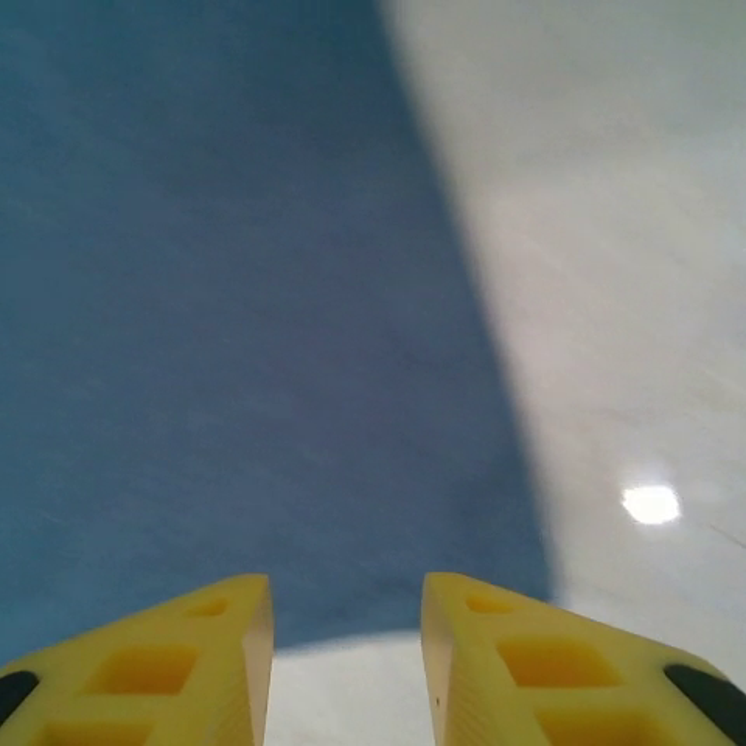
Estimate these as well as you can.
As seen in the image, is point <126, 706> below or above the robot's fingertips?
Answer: below
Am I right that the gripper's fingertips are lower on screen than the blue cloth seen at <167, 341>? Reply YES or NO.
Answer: YES
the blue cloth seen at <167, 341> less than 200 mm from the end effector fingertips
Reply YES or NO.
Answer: YES
